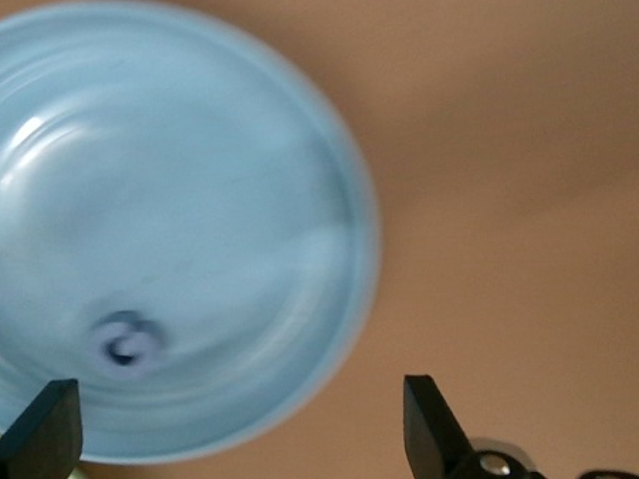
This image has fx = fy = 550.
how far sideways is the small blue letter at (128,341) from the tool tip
5.6 cm to the left
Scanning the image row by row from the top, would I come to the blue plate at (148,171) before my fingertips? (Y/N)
Y
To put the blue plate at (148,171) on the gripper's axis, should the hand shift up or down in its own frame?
up
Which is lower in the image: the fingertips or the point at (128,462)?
the point at (128,462)
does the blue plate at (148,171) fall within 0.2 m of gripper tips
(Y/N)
Y
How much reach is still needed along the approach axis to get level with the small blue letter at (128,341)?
8.2 cm
